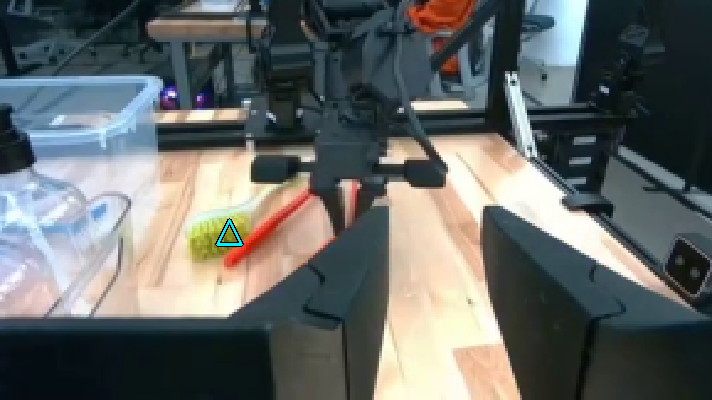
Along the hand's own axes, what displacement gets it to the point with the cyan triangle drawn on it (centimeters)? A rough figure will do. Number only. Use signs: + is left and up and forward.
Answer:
[18, -18, 31]
